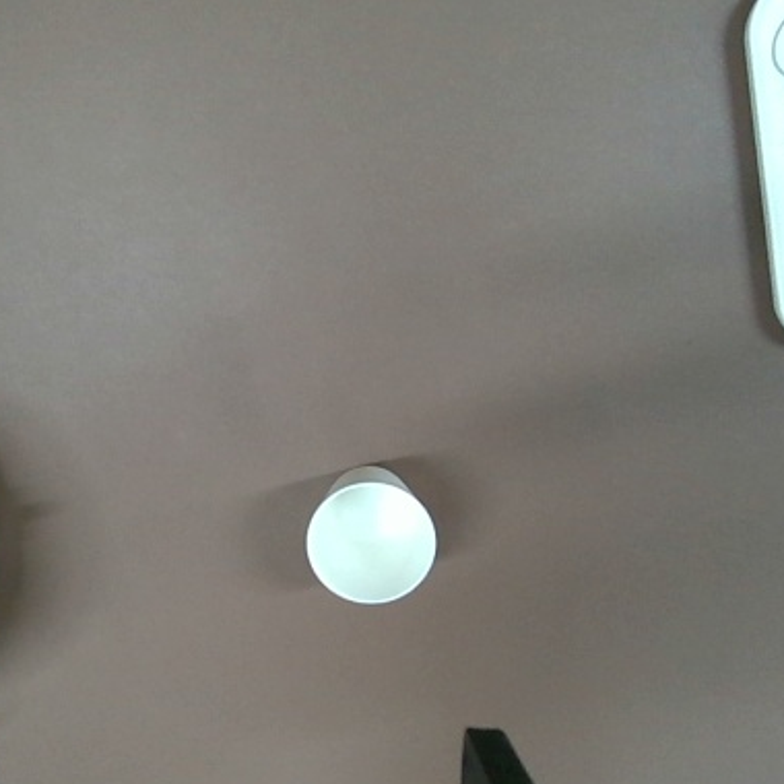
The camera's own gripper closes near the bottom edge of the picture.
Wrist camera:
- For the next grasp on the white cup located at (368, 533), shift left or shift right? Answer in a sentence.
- Measured against the claw, the white cup located at (368, 533) lies right.
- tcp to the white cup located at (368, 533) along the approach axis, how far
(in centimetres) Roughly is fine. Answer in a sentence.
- Measured along the approach axis, the fingertips are short of the white cup located at (368, 533) by 32 centimetres.
